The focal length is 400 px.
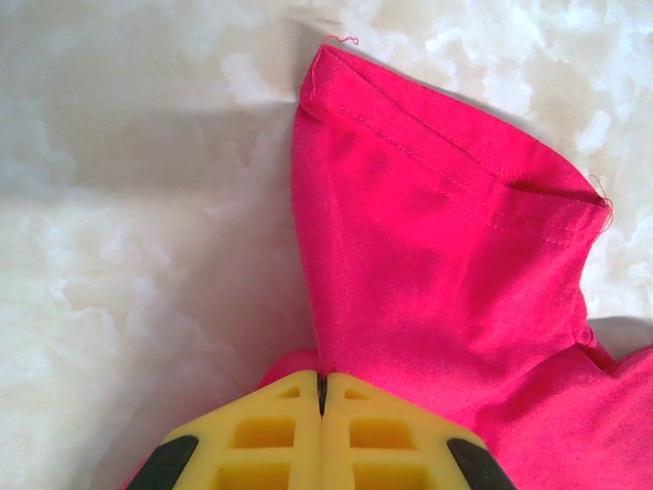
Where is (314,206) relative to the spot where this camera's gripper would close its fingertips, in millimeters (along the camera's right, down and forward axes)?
(-3, -50, 57)

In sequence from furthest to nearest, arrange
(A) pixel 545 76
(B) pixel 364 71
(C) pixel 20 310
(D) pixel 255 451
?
(A) pixel 545 76 > (B) pixel 364 71 > (C) pixel 20 310 > (D) pixel 255 451

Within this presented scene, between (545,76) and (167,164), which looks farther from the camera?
(545,76)

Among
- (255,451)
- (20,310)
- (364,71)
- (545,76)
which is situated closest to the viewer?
(255,451)

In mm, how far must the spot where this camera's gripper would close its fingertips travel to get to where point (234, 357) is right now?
74

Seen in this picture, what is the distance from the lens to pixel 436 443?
0.206 ft

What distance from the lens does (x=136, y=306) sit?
0.15 meters

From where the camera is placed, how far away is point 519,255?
0.18 meters

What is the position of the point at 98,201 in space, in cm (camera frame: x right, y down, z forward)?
(-7.8, -1.6, 14.0)

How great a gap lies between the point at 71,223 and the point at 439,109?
14.9cm

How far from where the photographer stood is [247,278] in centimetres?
15.7

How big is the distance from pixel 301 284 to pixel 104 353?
0.08m

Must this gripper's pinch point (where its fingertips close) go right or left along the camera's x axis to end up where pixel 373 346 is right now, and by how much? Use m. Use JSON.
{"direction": "right", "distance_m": 0.020}

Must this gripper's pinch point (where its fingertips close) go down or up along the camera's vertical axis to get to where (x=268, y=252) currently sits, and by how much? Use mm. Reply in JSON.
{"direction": "up", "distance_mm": 33}

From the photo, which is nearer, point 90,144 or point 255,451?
point 255,451

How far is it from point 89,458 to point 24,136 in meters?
0.12

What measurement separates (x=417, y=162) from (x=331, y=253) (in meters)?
0.06

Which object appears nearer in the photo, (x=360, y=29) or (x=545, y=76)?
(x=360, y=29)

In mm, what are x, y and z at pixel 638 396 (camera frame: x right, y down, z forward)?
(169, 79, 211)

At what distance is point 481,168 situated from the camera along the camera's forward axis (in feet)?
0.58

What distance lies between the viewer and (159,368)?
0.15 metres

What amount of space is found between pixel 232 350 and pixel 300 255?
0.05 metres

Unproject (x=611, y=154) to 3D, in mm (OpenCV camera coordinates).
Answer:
(152, -49, 207)

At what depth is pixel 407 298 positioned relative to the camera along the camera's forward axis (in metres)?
0.16

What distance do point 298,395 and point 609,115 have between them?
0.719 feet

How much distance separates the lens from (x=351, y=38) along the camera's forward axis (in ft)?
0.53

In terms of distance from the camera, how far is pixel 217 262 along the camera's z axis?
153 mm
